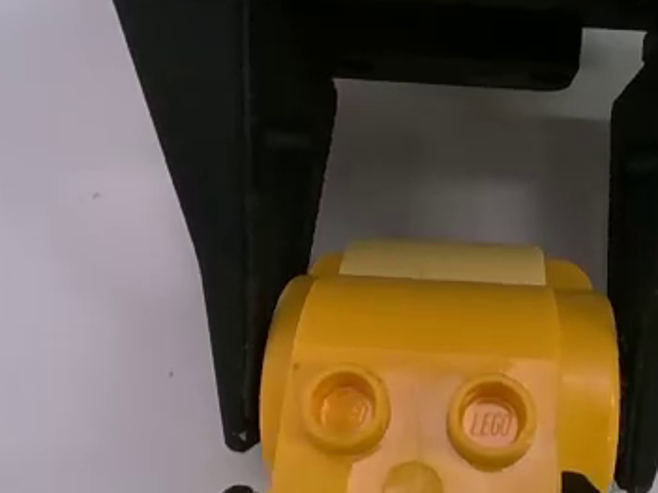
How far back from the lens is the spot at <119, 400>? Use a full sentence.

From the lens, the spot at <119, 400> is about 0.151 metres away.

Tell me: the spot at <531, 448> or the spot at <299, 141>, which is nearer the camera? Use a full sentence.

Of the spot at <531, 448> and the spot at <299, 141>, the one in front from the camera's view is the spot at <531, 448>.

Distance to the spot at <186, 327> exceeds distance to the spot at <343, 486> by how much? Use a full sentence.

The distance from the camera to the spot at <186, 327> minus the distance to the spot at <343, 486> comes out to 0.069 metres.

